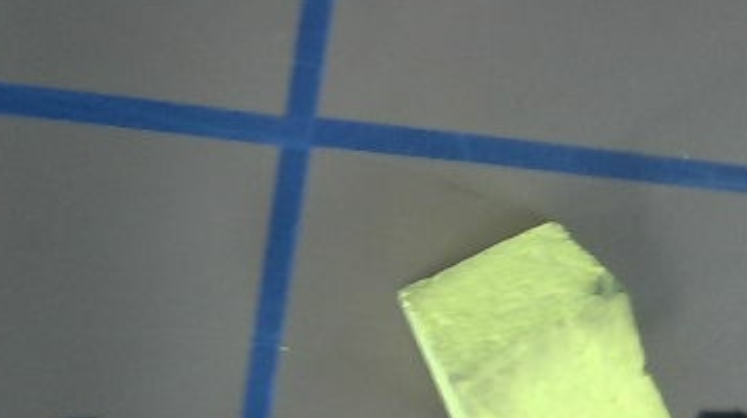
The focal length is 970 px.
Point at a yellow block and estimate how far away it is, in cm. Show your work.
Pixel: (526, 333)
Endpoints: (452, 417), (637, 332)
Size in the image = sqrt((637 - 452)**2 + (417 - 332)**2) = 204 px
Real size ~ 6.1 cm
Distance from the camera = focal length * real size / size in the image = 970 * 6.1 / 204 = 29.0 cm
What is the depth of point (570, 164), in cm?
32.5
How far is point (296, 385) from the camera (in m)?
0.329
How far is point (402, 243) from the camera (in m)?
0.323
